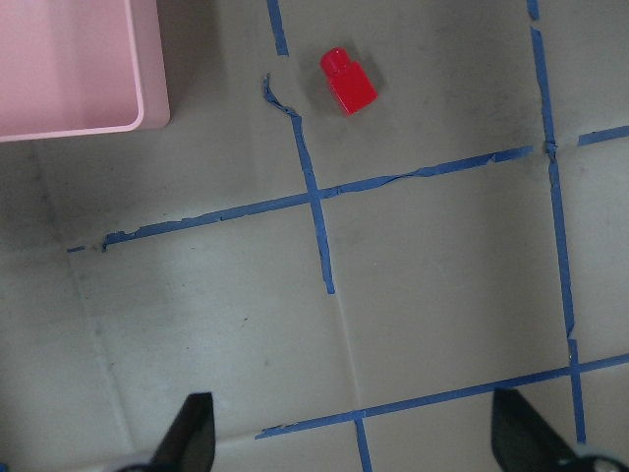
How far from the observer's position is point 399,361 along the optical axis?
0.481m

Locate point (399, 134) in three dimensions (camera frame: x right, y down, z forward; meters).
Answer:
(0.077, -0.096, 0.441)

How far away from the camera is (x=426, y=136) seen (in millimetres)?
442

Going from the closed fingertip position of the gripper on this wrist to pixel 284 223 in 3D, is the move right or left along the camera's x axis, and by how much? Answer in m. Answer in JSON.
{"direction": "left", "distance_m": 0.047}

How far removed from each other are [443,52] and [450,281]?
0.738 ft

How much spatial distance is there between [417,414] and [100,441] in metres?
0.342

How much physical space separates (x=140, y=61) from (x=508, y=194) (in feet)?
1.161

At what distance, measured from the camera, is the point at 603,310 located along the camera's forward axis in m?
0.479

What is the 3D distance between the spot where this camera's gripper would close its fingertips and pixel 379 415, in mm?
362

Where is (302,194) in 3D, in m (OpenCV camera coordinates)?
(-0.018, -0.038, 0.448)

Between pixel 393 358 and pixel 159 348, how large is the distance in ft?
0.802

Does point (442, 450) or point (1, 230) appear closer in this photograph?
point (1, 230)

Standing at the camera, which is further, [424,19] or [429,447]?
[429,447]

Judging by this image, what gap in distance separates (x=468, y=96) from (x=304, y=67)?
16.0 centimetres

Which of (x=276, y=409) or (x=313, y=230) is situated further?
(x=276, y=409)

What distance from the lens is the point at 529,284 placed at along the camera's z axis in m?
0.471

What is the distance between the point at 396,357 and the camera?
48.0 cm

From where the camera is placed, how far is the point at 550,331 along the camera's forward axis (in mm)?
481

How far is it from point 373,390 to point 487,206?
22.7cm

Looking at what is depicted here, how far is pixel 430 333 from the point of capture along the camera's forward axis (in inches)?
18.77

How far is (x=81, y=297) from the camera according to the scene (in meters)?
0.460

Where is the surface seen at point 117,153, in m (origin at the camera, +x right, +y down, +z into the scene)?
(-0.195, -0.076, 0.436)

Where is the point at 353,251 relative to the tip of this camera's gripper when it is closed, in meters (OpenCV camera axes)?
(0.022, -0.042, 0.300)

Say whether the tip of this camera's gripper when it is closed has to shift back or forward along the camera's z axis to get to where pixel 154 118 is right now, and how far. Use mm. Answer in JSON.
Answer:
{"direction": "forward", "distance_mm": 214}

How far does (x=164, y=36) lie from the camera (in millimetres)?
420
